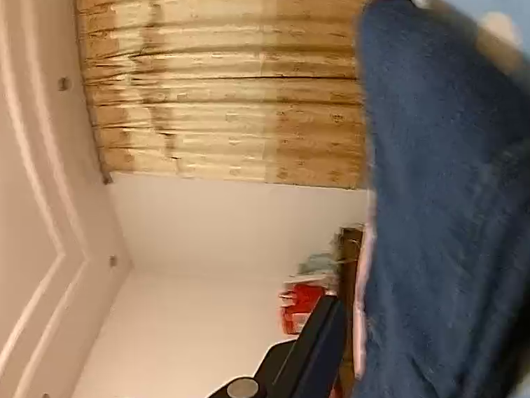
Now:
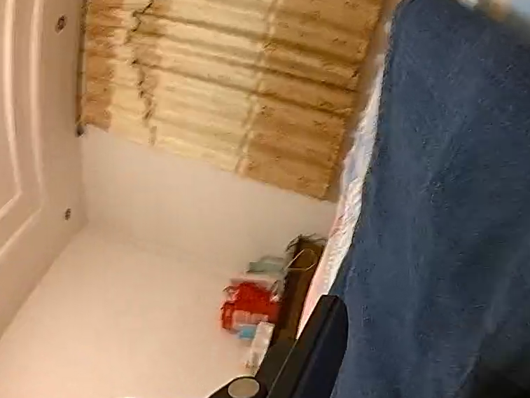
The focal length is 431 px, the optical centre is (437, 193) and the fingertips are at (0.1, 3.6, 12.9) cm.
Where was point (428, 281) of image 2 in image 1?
[422, 245]
